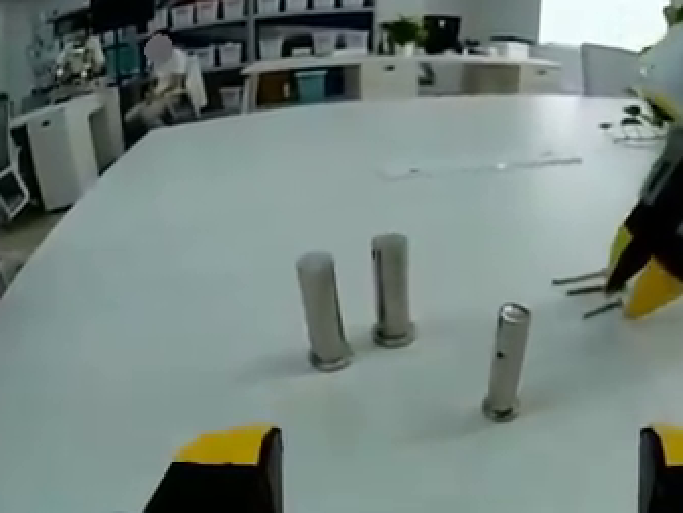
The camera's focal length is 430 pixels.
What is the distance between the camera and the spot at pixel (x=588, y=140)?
65cm
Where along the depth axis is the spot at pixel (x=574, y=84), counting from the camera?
309cm
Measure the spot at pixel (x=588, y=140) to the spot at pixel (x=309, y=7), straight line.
471cm
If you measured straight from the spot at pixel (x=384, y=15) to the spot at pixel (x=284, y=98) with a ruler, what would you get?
160cm
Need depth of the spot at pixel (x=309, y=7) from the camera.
442cm
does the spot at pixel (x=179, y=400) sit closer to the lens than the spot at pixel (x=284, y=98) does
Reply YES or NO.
YES
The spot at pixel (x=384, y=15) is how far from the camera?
459cm
